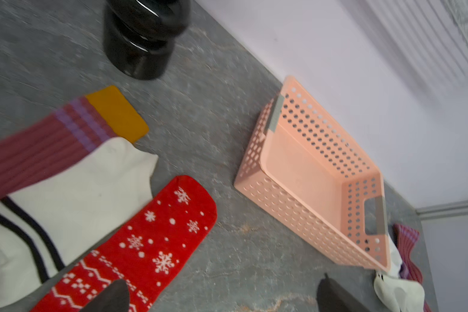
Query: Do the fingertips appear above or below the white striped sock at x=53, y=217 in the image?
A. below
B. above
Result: A.
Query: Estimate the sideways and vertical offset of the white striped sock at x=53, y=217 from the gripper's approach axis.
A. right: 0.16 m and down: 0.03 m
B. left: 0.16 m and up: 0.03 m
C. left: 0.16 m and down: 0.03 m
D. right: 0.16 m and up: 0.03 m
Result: C.
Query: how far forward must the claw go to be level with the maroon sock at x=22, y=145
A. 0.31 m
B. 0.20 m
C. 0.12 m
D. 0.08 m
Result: C.
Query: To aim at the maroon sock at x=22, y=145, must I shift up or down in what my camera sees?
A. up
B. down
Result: A.
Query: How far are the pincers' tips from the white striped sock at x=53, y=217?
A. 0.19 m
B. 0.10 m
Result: A.
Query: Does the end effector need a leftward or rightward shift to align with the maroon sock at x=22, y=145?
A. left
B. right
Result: A.
